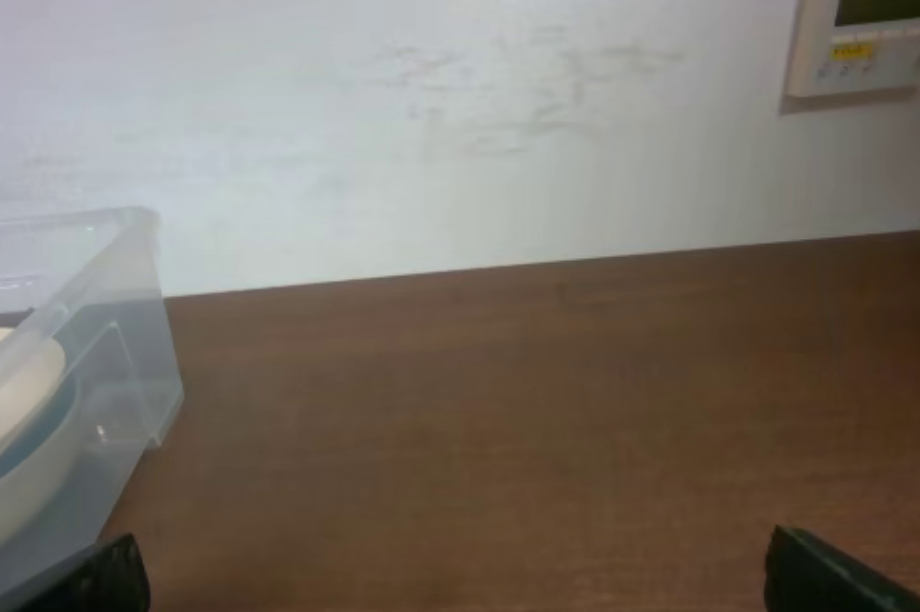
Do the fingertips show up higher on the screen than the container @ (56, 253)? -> No.
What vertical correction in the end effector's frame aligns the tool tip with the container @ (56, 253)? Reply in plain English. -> The gripper should go 2.0 in down.
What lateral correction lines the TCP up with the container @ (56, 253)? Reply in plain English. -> Approximately 10.7 in to the left.
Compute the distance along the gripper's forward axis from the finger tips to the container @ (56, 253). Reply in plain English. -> Around 13.3 in forward.
